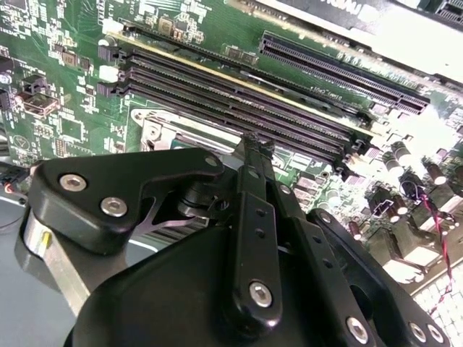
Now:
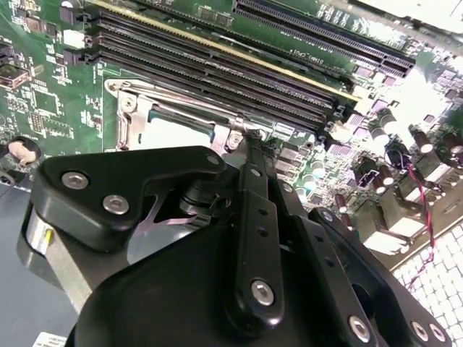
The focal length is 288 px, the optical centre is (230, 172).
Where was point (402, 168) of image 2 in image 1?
[417, 198]
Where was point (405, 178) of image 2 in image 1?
[417, 208]
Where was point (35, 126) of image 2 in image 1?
[58, 150]
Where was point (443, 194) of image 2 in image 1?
[457, 224]
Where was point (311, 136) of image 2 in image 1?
[327, 166]
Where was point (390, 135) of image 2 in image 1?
[404, 167]
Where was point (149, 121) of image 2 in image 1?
hidden
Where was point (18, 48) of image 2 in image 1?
[51, 79]
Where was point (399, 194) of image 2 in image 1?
[413, 223]
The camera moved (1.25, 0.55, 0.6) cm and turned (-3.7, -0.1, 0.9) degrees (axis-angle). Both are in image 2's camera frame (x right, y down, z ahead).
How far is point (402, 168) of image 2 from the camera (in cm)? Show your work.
Match in image 1: (417, 198)
Lens distortion: small
With the camera's turn undone = (417, 198) rotated by (3.7, 0.1, -0.9) degrees = (417, 176)
Shift in x = 417 - 402 = 15 px
Pixels from centre = 417 - 230 = 187 px
Depth = (focal length * move right - pixels from centre * move ahead) / shift = (288 * 1.25 - 187 * 0.6) / 15 = (360 - 112.2) / 15 = 247.8 / 15 = 16.5 cm
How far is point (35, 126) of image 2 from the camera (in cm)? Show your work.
Match in image 1: (58, 150)
Lens distortion: small
With the camera's turn undone = (58, 150) rotated by (3.7, 0.1, -0.9) degrees = (57, 134)
Shift in x = 57 - 35 = 22 px
Pixels from centre = 57 - 230 = -173 px
Depth = (focal length * move right - pixels from centre * move ahead) / shift = (288 * 1.25 - (-173) * 0.6) / 22 = (360 - (-103.8)) / 22 = 463.8 / 22 = 21.1 cm
